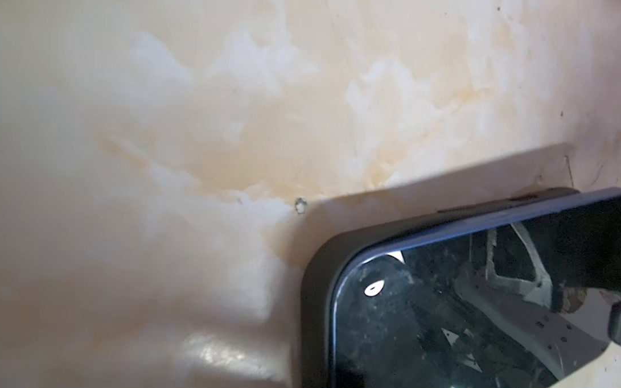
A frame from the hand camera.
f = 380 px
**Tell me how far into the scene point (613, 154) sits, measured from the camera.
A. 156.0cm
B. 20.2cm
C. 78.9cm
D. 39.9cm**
B

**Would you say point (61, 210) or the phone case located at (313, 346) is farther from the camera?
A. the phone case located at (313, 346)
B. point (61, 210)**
A

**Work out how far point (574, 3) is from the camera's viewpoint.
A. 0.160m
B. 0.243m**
A

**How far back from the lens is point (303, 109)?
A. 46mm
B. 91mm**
B

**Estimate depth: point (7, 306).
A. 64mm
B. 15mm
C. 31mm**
A

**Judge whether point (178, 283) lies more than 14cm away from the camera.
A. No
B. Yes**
A

